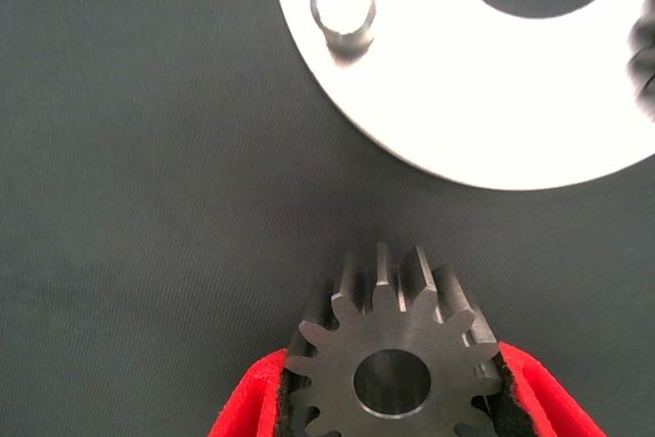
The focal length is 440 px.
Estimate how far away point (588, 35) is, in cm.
11.4
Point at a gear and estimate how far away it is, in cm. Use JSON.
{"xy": [390, 357], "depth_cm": 9.3}
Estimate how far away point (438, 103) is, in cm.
12.1
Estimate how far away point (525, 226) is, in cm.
13.6
